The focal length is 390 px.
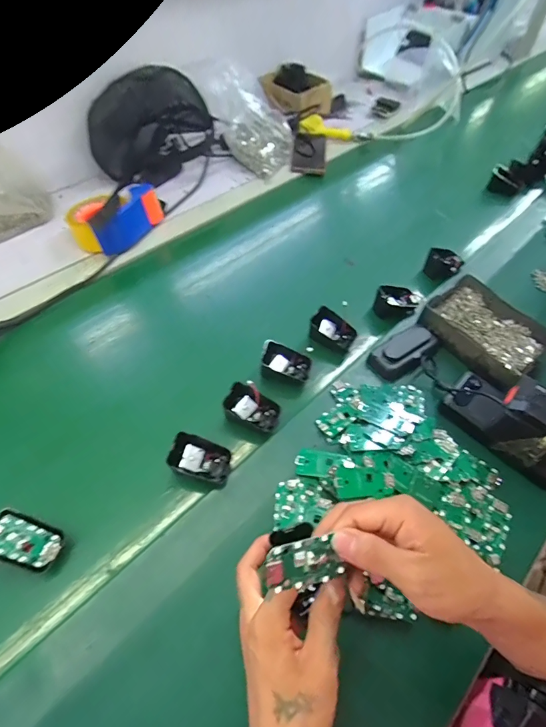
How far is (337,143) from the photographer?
3.256 ft

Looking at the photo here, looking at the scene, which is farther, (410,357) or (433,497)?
(410,357)

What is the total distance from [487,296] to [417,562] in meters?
0.471

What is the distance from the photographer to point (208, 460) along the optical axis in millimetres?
452

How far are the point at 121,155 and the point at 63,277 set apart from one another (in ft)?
1.117

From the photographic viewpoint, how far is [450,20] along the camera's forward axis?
117.4 centimetres

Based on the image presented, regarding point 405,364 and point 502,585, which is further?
point 405,364

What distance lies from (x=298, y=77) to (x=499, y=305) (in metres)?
0.814

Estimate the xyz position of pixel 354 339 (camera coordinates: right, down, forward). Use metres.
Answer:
(0.119, -0.035, 0.573)

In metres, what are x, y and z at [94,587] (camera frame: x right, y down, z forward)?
(-0.175, 0.220, 0.382)

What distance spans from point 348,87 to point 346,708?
1533mm

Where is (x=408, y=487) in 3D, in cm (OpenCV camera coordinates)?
(15.1, 13.8, 43.4)

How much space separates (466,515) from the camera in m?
0.428

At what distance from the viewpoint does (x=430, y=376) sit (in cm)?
53.5

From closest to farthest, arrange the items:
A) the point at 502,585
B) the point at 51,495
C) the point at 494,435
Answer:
the point at 502,585
the point at 494,435
the point at 51,495

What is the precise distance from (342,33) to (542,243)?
93.6 cm

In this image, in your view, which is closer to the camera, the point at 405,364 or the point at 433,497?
the point at 433,497

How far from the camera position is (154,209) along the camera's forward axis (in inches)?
27.73

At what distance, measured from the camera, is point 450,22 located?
3.852 feet

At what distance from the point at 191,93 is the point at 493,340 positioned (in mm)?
729

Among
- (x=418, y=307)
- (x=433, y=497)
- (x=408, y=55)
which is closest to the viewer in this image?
(x=433, y=497)

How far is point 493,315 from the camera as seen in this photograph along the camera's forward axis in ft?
1.954

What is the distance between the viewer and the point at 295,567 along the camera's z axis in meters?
0.266
